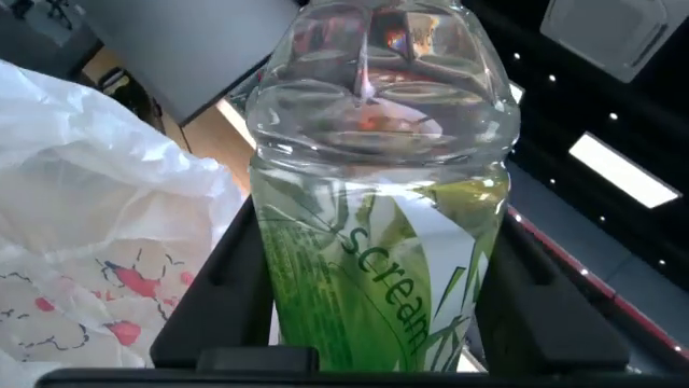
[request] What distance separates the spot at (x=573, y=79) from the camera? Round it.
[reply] 332cm
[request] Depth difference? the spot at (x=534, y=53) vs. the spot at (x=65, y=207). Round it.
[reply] 316cm
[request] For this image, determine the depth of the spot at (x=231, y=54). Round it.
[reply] 58cm
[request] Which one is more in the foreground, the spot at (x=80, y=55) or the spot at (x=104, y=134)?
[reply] The spot at (x=104, y=134)
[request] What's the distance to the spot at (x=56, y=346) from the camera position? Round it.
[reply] 23cm
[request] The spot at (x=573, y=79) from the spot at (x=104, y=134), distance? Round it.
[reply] 401cm
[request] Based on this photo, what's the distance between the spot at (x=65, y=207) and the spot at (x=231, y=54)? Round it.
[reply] 41cm
